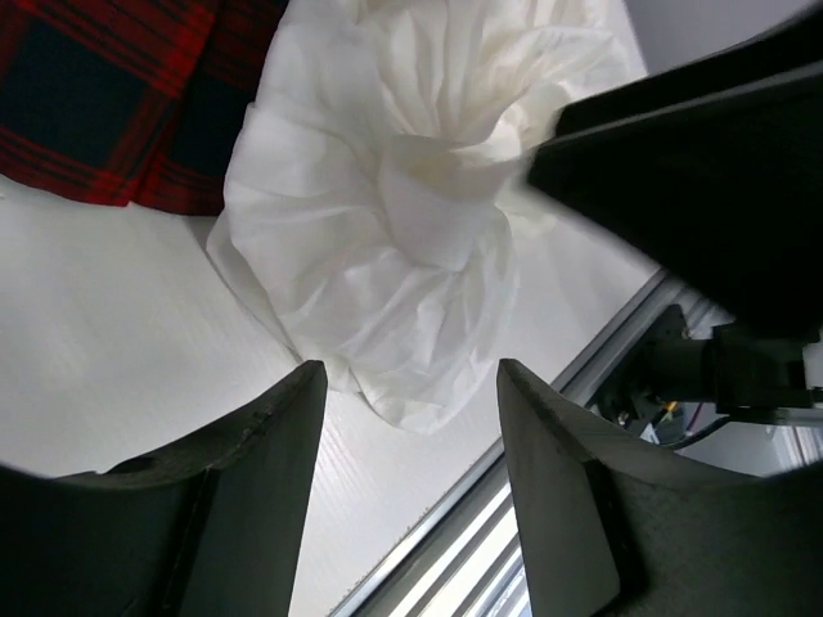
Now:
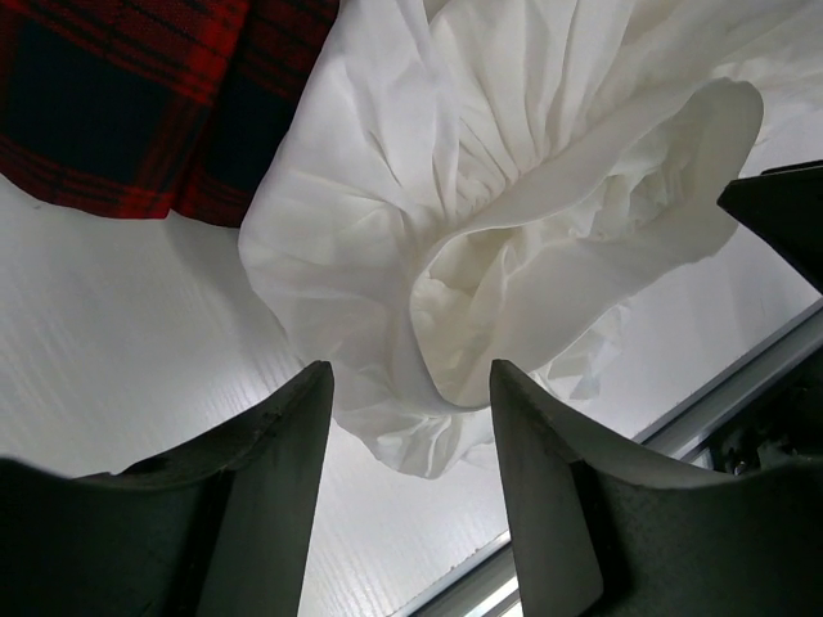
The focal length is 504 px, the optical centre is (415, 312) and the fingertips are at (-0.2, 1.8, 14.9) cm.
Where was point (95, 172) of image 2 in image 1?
[76, 155]
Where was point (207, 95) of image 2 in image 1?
[177, 90]
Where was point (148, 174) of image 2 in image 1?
[118, 160]
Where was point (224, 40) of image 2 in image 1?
[194, 44]
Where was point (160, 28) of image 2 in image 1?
[144, 31]
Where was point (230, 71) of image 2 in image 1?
[197, 70]
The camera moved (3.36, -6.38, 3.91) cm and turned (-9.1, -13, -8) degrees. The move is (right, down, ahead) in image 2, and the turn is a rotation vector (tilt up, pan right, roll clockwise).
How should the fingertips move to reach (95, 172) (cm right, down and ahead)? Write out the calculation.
Match in image 1: (76, 155)
Lens distortion: small
Without the rotation = (76, 155) rotated by (9.1, 13, 8) degrees = (234, 48)
Parallax in x = 234 - 95 = 139 px
Pixels from centre = 234 - 415 = -181 px
Depth = (focal length × move right - pixels from centre × move ahead) / parallax = (504 × 3.36 - (-181) × 3.91) / 139 = (1693.44 - (-707.71)) / 139 = 2401.15 / 139 = 17.3 cm
Right of the camera = (x - centre x) × depth / focal length = (95 - 415) × 17.3 / 504 = -11.0 cm
Down from the camera = (y - centre y) × depth / focal length = (172 - 312) × 17.3 / 504 = -4.8 cm
From the fingertips = (right, down, depth) - fingertips = (-11.0, -4.8, 17.3) - (-0.2, 1.8, 14.9) = (-10.8, -6.6, 2.4) cm
Between the fingers? no
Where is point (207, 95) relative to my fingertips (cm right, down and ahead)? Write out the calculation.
Match in image 1: (177, 90)
Lens distortion: small
Without the rotation = (177, 90) rotated by (9.1, 13, 8) degrees = (329, -17)
Parallax in x = 329 - 207 = 122 px
Pixels from centre = 329 - 415 = -86 px
Depth = (focal length × move right - pixels from centre × move ahead) / parallax = (504 × 3.36 - (-86) × 3.91) / 122 = (1693.44 - (-336.26)) / 122 = 2029.7 / 122 = 16.6 cm
Right of the camera = (x - centre x) × depth / focal length = (207 - 415) × 16.6 / 504 = -6.9 cm
Down from the camera = (y - centre y) × depth / focal length = (95 - 312) × 16.6 / 504 = -7.1 cm
From the fingertips = (right, down, depth) - fingertips = (-6.9, -7.1, 16.6) - (-0.2, 1.8, 14.9) = (-6.7, -8.9, 1.7) cm
Between the fingers? no
